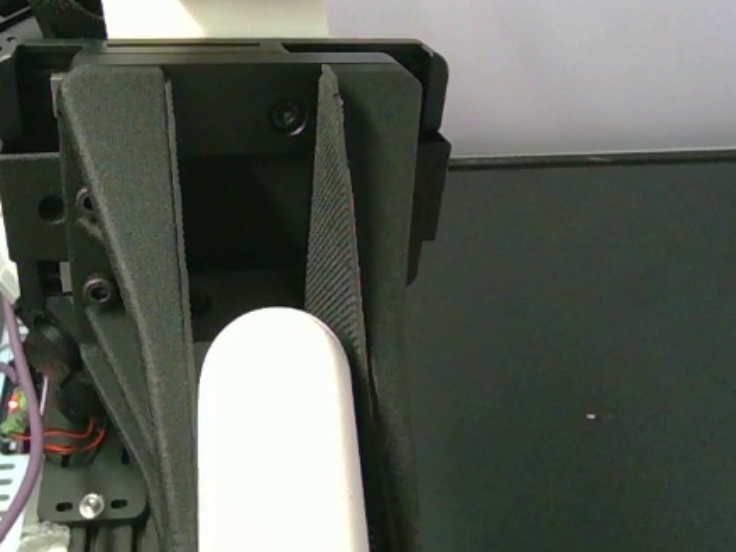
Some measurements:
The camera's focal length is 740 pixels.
farther of point column 356, row 241 and point column 731, row 524	Point column 731, row 524
distance camera to point column 242, row 198	6.1 inches
farther from viewpoint point column 596, row 544 vs point column 214, row 60	Point column 596, row 544
point column 242, row 198 → point column 731, row 524 length	19.2 inches
point column 660, row 364 depth (from camera)	23.8 inches
